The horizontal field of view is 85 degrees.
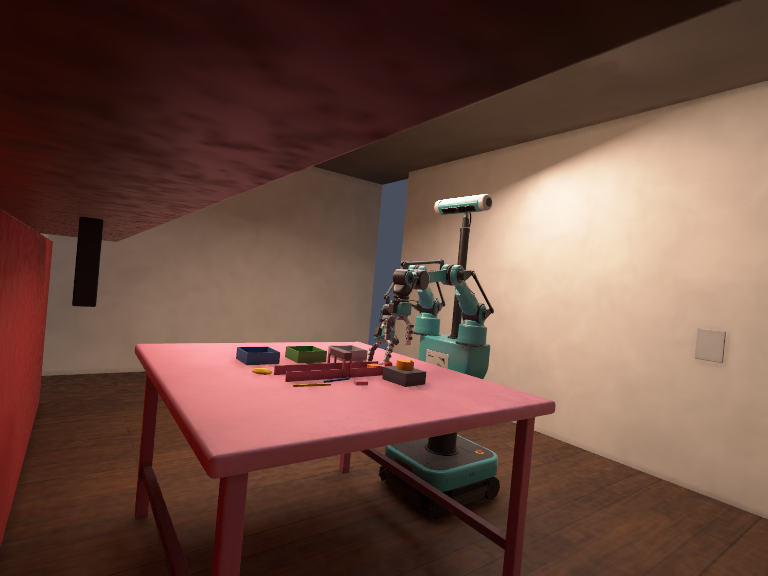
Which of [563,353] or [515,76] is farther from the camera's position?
[563,353]

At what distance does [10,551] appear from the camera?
5.278 ft

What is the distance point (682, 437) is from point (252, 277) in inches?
173.04

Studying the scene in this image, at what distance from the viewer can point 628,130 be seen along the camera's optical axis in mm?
3197

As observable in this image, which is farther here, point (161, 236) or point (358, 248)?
point (358, 248)

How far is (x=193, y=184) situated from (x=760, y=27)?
112.72 inches

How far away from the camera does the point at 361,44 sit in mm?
215

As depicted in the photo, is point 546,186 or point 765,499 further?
point 546,186

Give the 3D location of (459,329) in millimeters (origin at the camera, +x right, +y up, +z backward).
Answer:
(401, -221, -2230)

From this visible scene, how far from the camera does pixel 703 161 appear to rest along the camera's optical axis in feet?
9.169

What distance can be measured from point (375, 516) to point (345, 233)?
165.75 inches

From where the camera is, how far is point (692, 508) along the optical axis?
8.107 feet

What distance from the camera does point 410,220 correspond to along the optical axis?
17.178 feet

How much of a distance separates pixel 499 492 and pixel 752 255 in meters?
2.104

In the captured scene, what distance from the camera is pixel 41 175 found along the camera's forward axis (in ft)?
2.149

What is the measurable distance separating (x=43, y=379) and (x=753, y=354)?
552.6 centimetres

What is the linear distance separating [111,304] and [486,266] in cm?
381.1

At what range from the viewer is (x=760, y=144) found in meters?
2.564

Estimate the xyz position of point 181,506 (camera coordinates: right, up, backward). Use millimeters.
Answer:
(-972, -1049, -2014)

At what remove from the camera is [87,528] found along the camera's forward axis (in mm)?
1787

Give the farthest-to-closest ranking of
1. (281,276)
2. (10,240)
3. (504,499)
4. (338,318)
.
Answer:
(338,318) > (281,276) > (504,499) > (10,240)

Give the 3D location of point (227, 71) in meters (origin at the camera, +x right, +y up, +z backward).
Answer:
(-0.096, 0.133, -0.257)

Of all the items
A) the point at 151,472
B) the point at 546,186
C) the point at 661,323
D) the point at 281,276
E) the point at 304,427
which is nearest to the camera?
the point at 304,427
